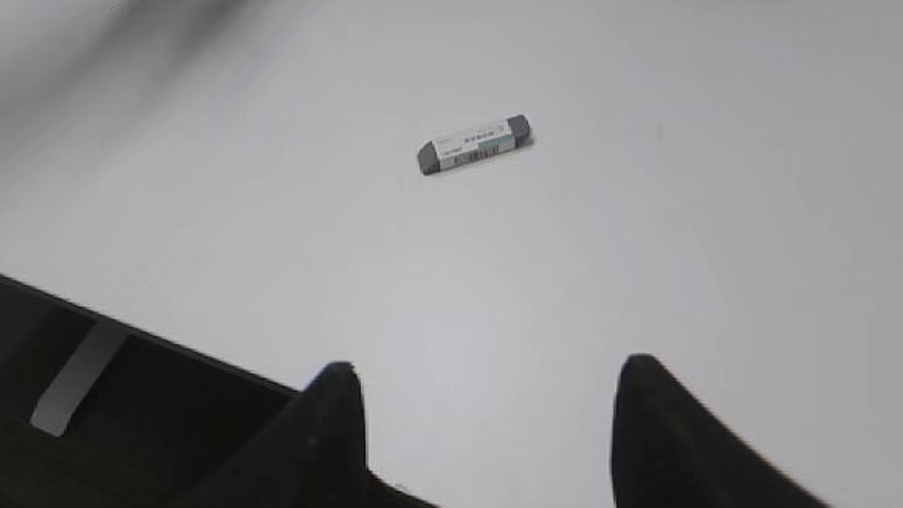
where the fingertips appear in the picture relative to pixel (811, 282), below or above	below
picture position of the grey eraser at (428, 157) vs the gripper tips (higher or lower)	higher
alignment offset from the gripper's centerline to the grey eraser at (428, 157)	left: 1.2 in; down: 1.9 in
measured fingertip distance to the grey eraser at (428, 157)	12.2 in
